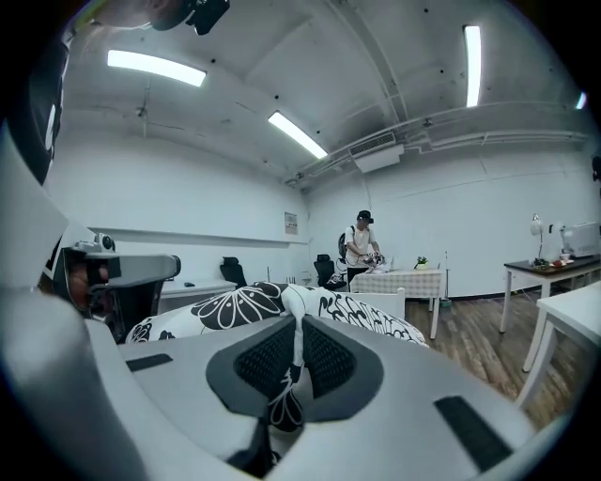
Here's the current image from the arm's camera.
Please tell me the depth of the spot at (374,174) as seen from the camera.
295.2 cm

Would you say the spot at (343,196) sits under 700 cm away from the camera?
yep

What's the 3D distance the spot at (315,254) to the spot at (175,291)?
337.7 cm

